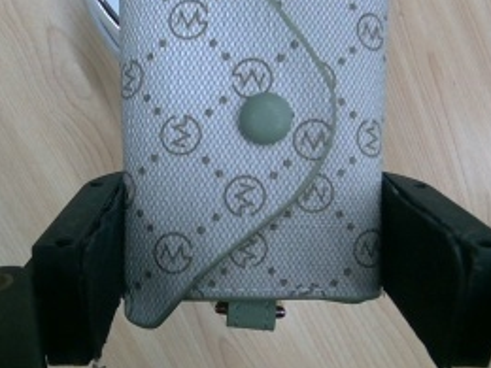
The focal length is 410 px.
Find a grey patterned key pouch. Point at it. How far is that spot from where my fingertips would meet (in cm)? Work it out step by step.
Where the fingertips would meet: pixel (248, 197), depth ≈ 11.2 cm
Grey patterned key pouch: pixel (253, 21), depth ≈ 8.4 cm
Forward = object depth - fingertip depth = 8.4 - 11.2 = -2.8 cm
Right of the fingertips ≈ -0.1 cm
Down from the fingertips ≈ -3.7 cm
Straight-line distance = √(forward² + right² + down²) = √((-2.8)² + (-0.1)² + (-3.7)²) = 4.6 cm
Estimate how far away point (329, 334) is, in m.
0.284
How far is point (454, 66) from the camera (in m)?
0.297
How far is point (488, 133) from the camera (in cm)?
30.7
